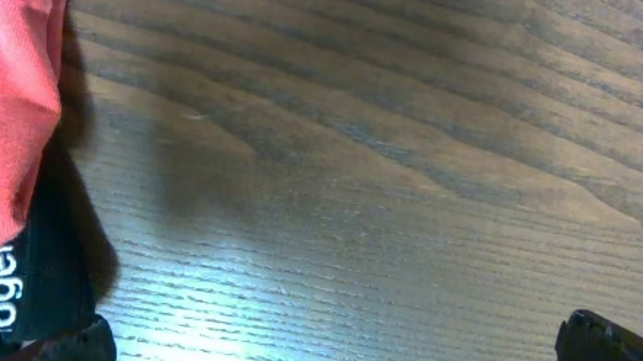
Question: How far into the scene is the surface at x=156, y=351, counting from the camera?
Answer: That's 6.8 in.

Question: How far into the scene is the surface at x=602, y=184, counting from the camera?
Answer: That's 7.4 in.

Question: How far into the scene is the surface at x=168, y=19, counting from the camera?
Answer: That's 6.5 in.

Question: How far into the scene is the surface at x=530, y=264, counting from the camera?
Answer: That's 7.3 in.

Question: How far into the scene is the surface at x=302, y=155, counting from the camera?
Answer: That's 6.8 in.

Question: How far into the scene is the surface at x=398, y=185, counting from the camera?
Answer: That's 7.0 in.

